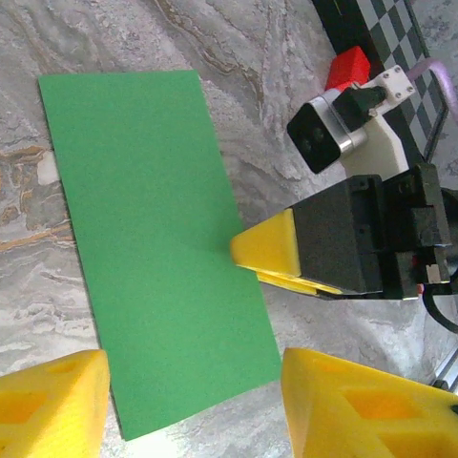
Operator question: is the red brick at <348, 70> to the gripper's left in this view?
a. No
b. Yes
a

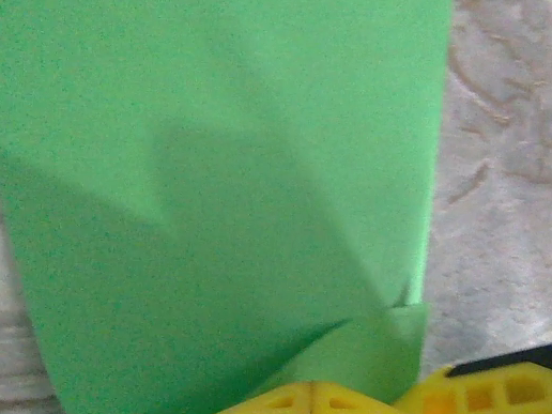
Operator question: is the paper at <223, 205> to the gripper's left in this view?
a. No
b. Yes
b

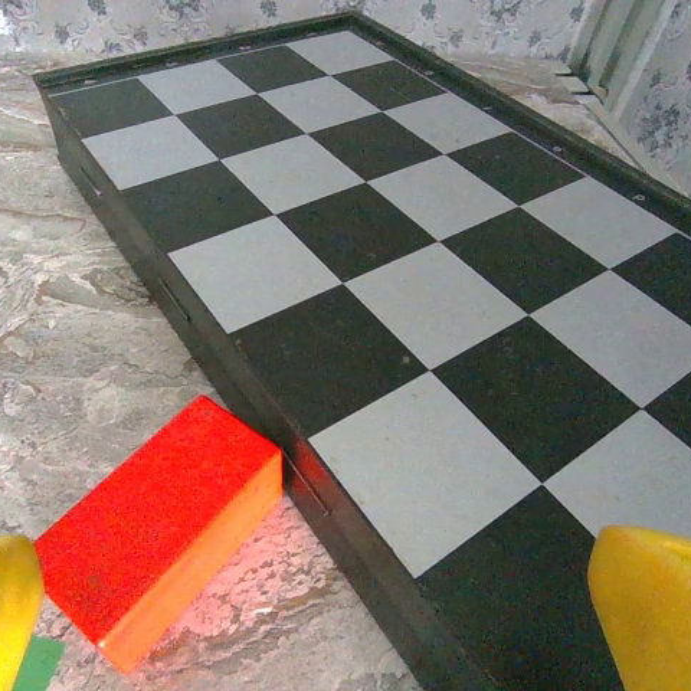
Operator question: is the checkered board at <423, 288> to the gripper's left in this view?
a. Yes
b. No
b

